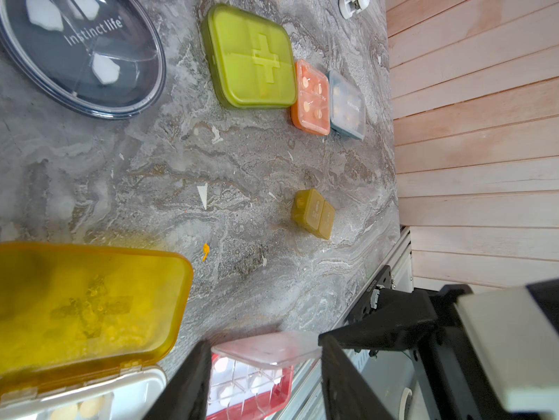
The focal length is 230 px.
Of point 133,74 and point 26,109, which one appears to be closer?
point 26,109

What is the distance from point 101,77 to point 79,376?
6.04 inches

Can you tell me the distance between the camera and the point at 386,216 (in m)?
0.534

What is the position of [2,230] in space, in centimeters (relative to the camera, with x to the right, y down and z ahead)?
(-13.3, 0.9, 10.4)

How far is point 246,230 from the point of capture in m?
0.221

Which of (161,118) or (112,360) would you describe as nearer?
(112,360)

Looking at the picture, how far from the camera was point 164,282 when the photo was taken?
0.152m

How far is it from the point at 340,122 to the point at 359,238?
0.193m

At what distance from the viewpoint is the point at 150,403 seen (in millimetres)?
142

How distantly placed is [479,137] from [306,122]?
0.527 m

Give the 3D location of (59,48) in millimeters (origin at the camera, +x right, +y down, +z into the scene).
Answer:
(-108, -74, 110)

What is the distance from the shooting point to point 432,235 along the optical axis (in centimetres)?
67.4

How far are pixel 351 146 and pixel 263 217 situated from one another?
236mm

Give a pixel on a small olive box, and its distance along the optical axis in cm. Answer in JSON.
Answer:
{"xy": [313, 213], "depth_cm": 26.5}

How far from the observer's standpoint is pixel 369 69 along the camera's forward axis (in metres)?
0.463

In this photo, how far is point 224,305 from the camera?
20.1 cm

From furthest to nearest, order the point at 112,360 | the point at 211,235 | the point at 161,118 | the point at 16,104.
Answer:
1. the point at 211,235
2. the point at 161,118
3. the point at 112,360
4. the point at 16,104

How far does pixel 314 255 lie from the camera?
31.2 cm
